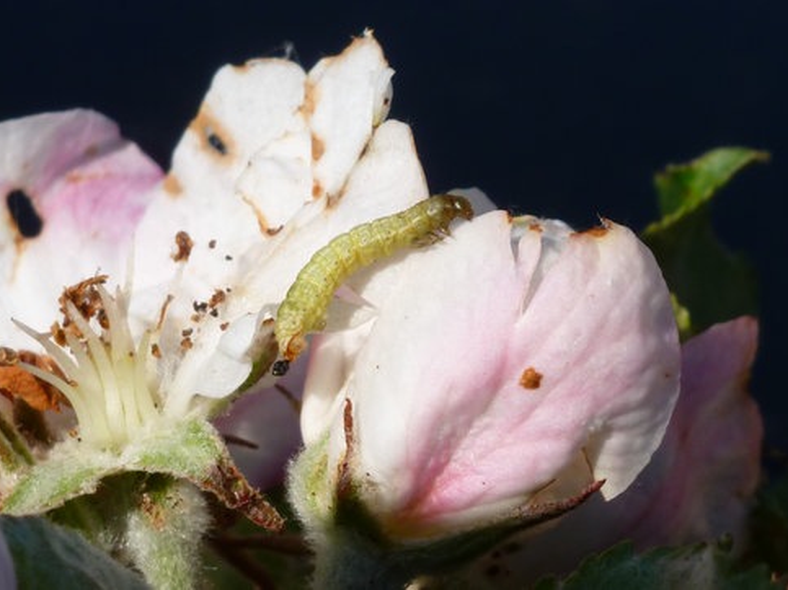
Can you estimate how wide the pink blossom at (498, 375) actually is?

about 1.7 centimetres

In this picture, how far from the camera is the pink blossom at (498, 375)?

about 10.7 centimetres

